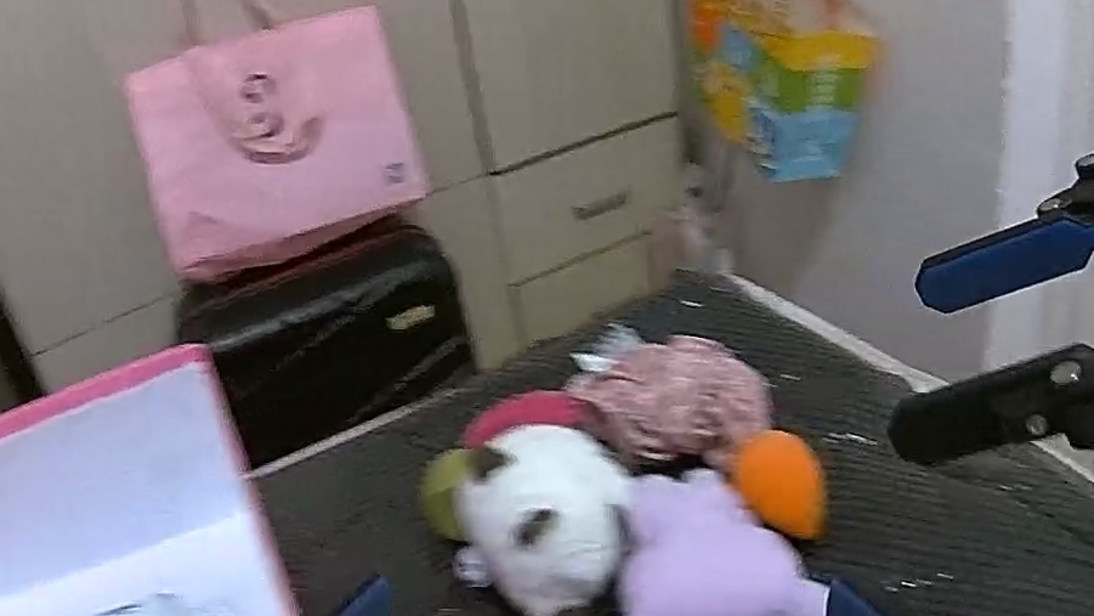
Q: Width of the orange sponge at (774,472) greater than 5.4 centimetres?
A: no
Q: how long the orange sponge at (774,472) in real life
Give it in centimetres. No need to be exact. Don't use digits.
A: six centimetres
Q: what depth is the pink bag at (275,142) at
Give it in centimetres. No need to be exact. Don't use digits.
A: ninety-eight centimetres
